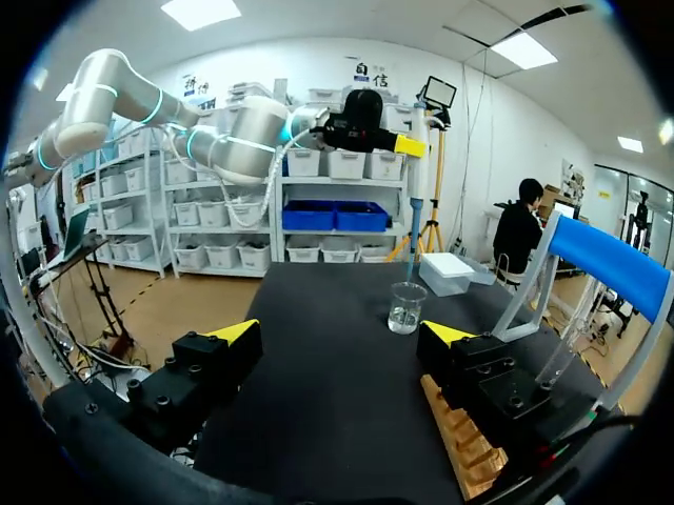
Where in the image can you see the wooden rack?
(460, 440)

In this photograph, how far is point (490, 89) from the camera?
185.8cm

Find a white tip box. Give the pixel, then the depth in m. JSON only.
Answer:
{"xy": [448, 271], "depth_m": 0.490}

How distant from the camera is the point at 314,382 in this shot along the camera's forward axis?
27.8 centimetres

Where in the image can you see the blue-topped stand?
[611,268]

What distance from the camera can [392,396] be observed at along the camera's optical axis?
0.254 metres

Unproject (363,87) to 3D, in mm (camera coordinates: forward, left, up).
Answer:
(1871, -232, 1635)

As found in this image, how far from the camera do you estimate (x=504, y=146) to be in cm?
213.1

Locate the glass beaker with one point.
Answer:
(405, 307)

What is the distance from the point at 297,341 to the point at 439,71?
2905 millimetres

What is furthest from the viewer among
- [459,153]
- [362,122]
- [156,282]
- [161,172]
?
[459,153]

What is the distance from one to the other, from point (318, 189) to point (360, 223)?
72.5 cm

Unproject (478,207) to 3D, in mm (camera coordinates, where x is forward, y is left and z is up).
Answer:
(2383, -1724, 477)

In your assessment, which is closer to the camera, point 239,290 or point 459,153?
point 239,290

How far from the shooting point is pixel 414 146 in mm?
273

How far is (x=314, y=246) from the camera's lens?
6.693 ft

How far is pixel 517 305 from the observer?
0.970 ft

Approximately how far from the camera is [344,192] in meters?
2.255

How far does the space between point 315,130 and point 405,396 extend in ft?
1.449

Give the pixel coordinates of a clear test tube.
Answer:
[566,350]

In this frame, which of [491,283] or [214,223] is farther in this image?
[214,223]

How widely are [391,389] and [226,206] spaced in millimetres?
1876
